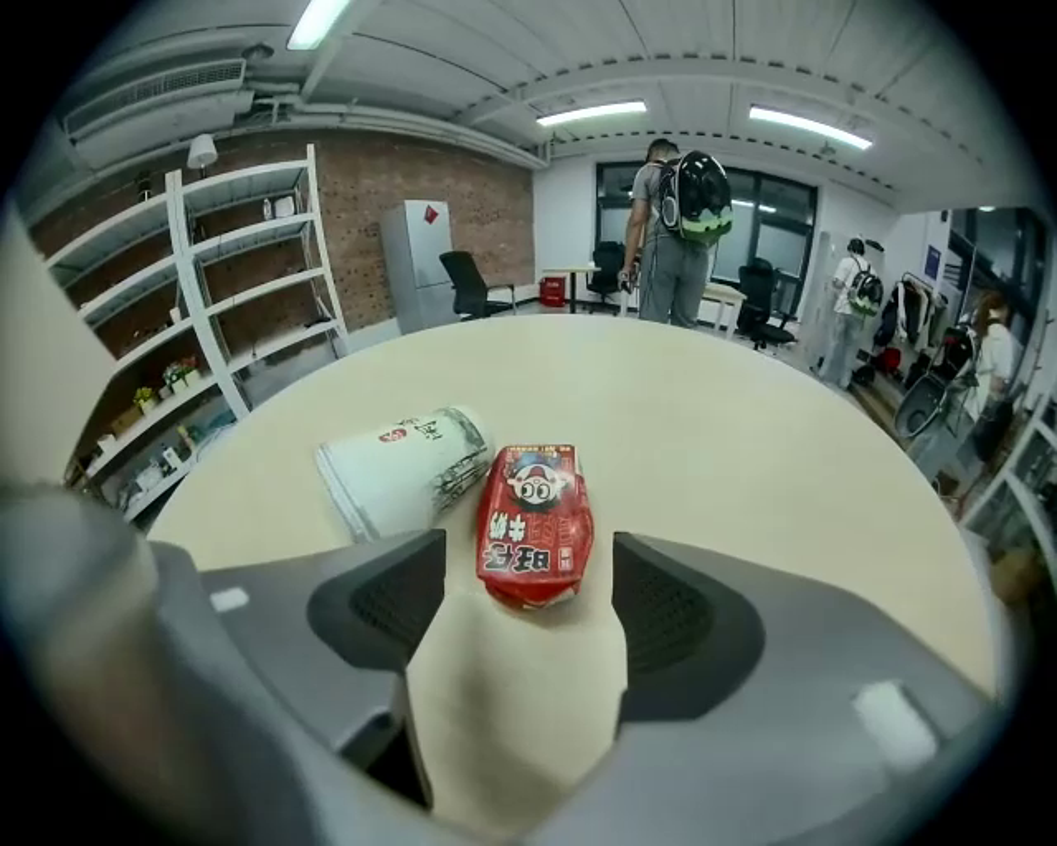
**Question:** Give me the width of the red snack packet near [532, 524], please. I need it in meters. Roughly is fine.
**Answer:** Looks like 0.06 m.

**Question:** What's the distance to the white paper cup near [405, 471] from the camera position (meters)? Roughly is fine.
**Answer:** It's 0.12 m away.

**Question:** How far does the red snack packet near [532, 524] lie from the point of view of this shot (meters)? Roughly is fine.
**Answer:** Estimated at 0.12 m.

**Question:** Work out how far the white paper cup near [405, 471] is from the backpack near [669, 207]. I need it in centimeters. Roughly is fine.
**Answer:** I get 158 cm.

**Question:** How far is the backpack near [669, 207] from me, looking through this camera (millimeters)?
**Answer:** I'd say 970 mm.

